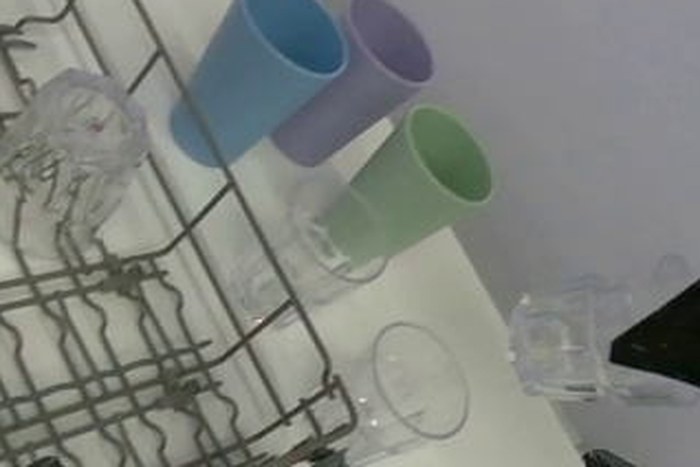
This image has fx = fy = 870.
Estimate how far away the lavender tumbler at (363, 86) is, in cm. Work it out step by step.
Real span: about 13.3 cm
Opposite edges: (318, 163), (404, 17)
Span in pixels = sqrt((404 - 318)^2 + (163 - 17)^2) = 169 px
Distance from the camera = focal length * real span / span in pixels = 870 * 13.3 / 169 = 68.5 cm
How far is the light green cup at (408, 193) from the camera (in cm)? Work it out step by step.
Real span: about 7.4 cm
Opposite edges: (371, 156), (442, 228)
Span in pixels = sqrt((442 - 371)^2 + (228 - 156)^2) = 101 px
Distance from the camera = focal length * real span / span in pixels = 870 * 7.4 / 101 = 63.7 cm
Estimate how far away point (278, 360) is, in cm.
61.7
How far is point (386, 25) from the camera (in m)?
0.68
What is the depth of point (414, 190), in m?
0.61
